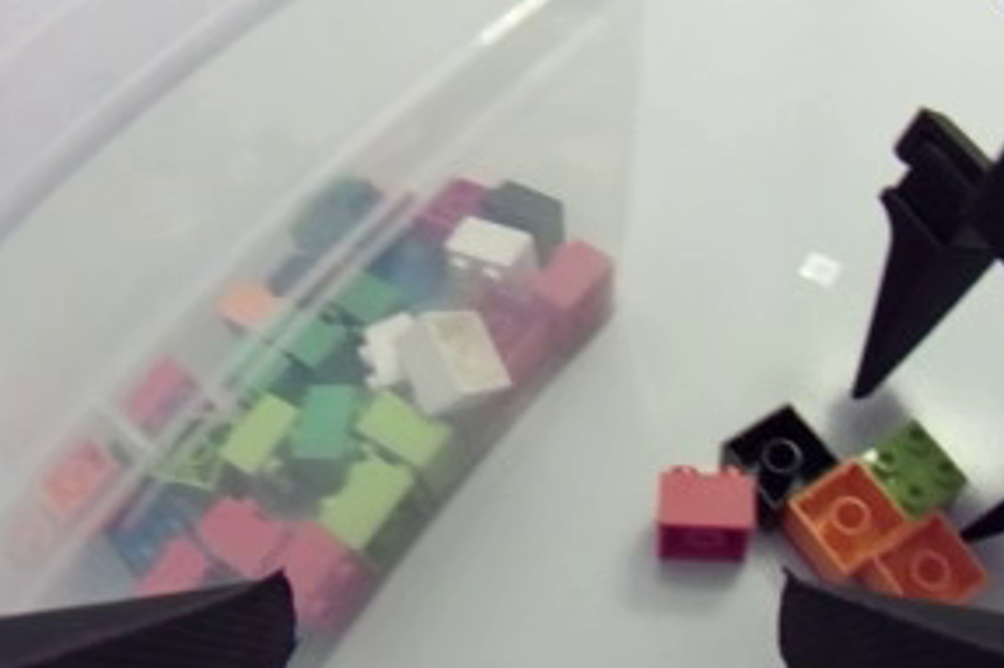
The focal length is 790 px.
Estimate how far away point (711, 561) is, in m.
0.271
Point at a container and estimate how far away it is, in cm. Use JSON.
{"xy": [197, 299], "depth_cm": 13.0}
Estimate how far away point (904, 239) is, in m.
0.242
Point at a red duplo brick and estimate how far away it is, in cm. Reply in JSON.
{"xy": [701, 498], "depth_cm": 25.3}
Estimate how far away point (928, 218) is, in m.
0.237
